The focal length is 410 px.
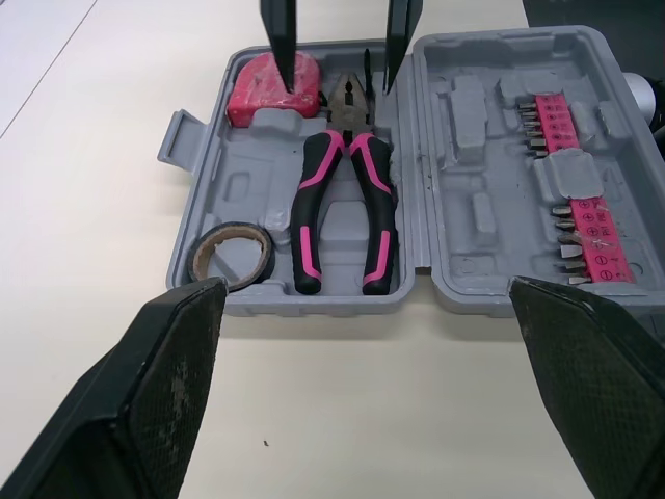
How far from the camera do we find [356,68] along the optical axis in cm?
28.6

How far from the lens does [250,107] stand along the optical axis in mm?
260

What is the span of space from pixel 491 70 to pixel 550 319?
241 mm

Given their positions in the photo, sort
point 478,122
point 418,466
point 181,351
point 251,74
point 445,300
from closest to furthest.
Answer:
point 181,351, point 418,466, point 445,300, point 478,122, point 251,74

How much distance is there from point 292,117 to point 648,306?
0.209 metres

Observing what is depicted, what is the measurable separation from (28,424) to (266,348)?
114 mm

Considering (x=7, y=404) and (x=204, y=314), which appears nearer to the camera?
(x=204, y=314)

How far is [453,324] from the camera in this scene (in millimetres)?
192

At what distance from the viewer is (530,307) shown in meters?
0.092

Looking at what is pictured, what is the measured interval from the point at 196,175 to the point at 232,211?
1.14 inches

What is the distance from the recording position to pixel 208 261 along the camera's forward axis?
21.4cm

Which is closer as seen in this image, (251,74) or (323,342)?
(323,342)

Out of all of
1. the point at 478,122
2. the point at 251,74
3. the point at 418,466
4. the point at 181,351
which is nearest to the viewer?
the point at 181,351

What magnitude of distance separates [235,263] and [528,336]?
15.4 cm

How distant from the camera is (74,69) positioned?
0.339 meters

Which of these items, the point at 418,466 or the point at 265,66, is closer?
the point at 418,466

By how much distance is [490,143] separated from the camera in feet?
0.780

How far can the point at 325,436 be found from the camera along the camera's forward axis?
0.565 feet

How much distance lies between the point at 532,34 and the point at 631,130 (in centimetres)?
9.3

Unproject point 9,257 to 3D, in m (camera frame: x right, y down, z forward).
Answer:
(-0.193, 0.002, 0.240)

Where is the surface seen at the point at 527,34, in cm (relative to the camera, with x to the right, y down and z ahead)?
(12.5, -14.3, 26.4)

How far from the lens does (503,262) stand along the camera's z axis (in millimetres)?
201

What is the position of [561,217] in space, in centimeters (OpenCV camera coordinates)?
(11.4, -1.8, 20.5)
